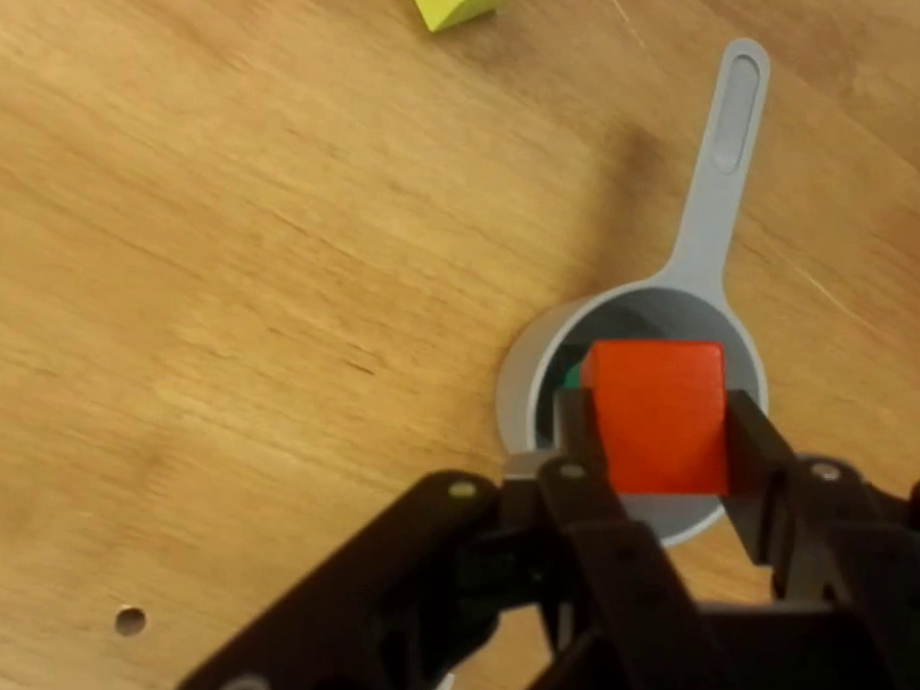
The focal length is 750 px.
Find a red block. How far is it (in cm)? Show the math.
Position in the image: (656, 380)
Opposite edges: (654, 340), (654, 492)
Span in the image = 492 − 340 = 152 px
True span ≈ 3.3 cm
Distance from the camera = focal length × true span ÷ span in the image = 750 × 3.3 ÷ 152 = 16.3 cm
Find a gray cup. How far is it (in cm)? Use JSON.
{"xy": [669, 306], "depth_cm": 25.2}
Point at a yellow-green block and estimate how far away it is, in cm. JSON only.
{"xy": [443, 13], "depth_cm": 25.5}
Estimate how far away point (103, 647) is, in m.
0.246
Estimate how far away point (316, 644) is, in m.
0.087
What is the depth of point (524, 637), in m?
0.295
